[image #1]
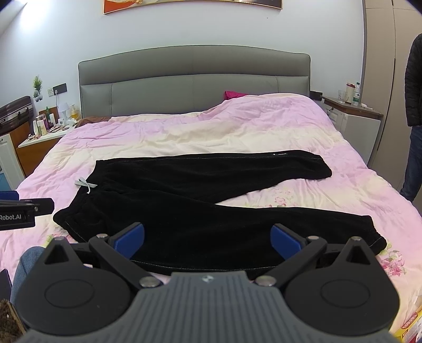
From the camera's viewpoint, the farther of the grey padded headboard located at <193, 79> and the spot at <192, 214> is the grey padded headboard located at <193, 79>.
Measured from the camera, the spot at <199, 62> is 122.7 cm away.
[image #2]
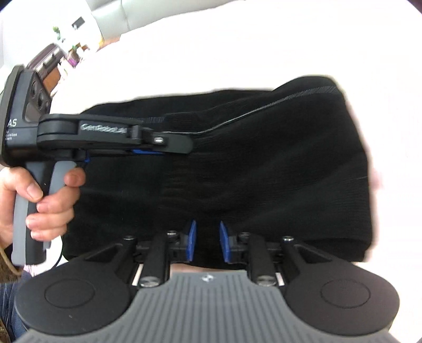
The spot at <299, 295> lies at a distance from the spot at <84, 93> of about 86.6 cm.
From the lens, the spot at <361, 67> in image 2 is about 23.7 cm away.
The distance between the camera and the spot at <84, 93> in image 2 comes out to 61.8 cm.
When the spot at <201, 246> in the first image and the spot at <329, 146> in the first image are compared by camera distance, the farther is the spot at <329, 146> in the first image.
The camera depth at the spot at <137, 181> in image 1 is 60.2 cm.
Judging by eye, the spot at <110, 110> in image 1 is 126.6 cm from the camera.
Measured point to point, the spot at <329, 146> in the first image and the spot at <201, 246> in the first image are 77.5 cm apart.
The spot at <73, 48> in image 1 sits 111.2 cm from the camera.
